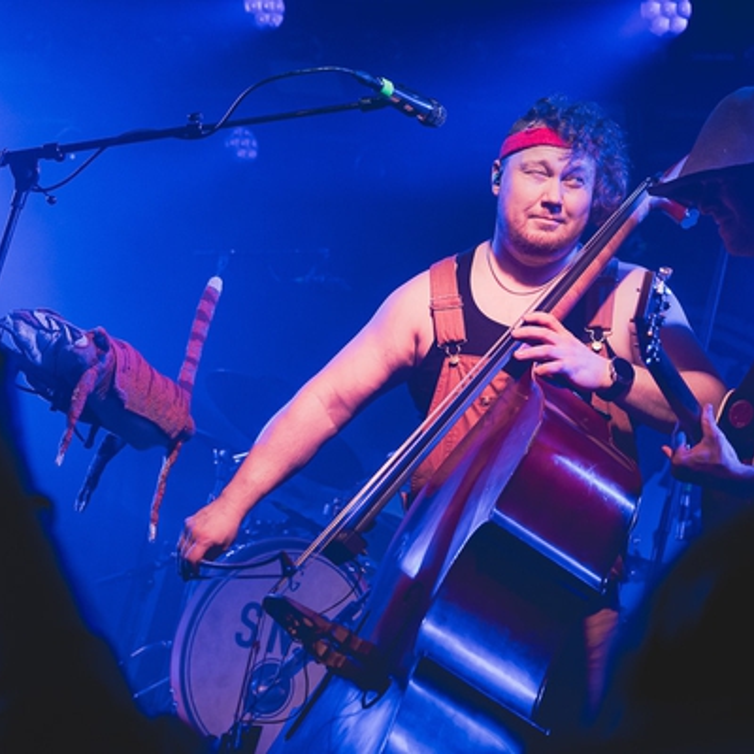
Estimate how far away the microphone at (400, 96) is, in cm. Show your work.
Opposite edges: (354, 76), (445, 119)
Physical span parallel to the image plane ≈ 41.3 cm
Span in the image = √((445 - 354)² + (119 - 76)²) = 101 px
Focal length ≈ 860 px
Distance from the camera = focal length × physical span / span in the image = 860 × 41.3 / 101 = 351.7 cm
